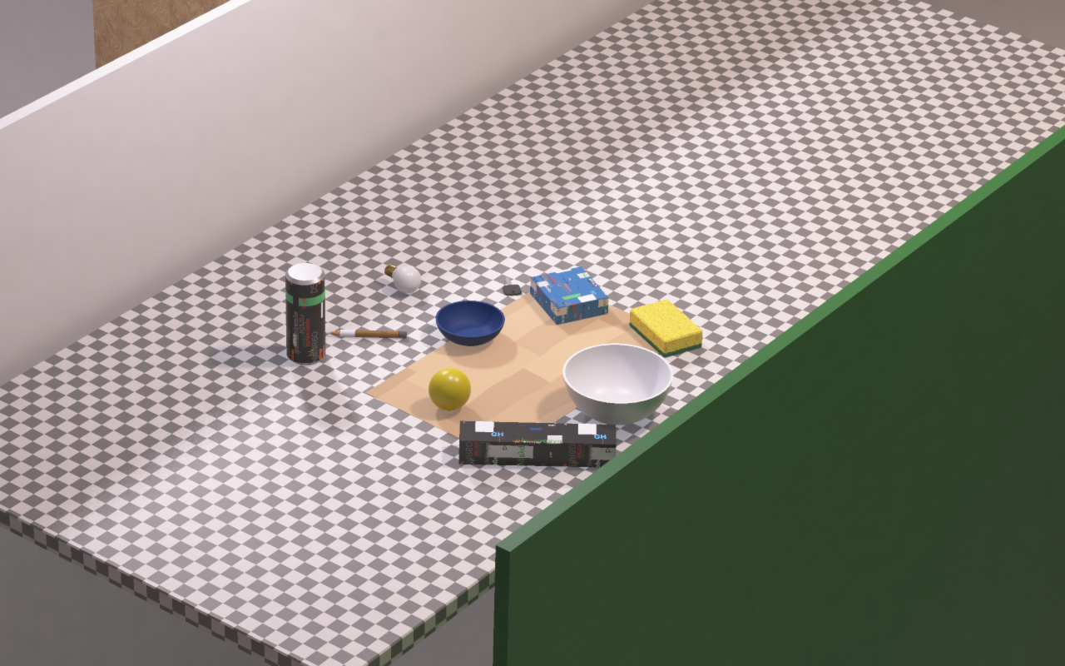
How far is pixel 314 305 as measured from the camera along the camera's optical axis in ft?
14.76

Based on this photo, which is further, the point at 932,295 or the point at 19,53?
the point at 19,53

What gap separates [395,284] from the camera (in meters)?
4.70

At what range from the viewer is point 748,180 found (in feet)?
16.44

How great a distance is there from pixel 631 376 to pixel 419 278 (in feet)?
1.23

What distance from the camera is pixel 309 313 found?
450.2 cm

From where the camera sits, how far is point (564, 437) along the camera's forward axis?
4.35 metres

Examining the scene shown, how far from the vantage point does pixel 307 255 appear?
4793mm

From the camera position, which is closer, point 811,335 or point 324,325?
point 811,335

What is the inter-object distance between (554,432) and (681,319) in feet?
1.14

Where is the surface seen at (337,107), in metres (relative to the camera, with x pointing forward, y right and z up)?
(4.935, -0.287, 0.331)

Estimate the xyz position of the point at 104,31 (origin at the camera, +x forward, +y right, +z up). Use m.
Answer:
(6.112, -0.779, 0.549)

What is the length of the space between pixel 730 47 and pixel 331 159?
30.18 inches

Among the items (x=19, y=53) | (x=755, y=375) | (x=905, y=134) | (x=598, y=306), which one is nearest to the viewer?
(x=755, y=375)

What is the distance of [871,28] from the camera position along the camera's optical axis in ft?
17.87

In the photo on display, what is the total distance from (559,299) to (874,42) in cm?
100.0

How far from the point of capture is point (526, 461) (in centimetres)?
435.3
